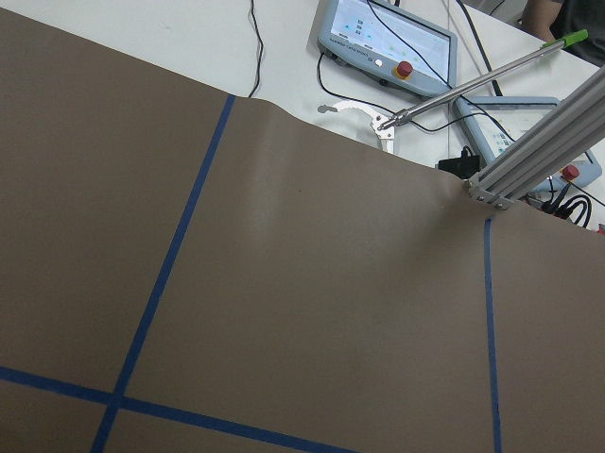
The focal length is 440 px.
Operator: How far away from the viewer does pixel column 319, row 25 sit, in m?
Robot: 0.888 m or so.
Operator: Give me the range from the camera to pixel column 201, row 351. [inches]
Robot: I'd say 16.9 in.
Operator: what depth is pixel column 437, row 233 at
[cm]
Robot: 59.5 cm.
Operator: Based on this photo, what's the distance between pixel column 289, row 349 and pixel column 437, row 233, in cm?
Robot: I'd say 26.7 cm.
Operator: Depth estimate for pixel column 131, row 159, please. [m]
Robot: It's roughly 0.502 m from the lens.
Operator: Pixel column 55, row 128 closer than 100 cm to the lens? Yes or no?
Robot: Yes.
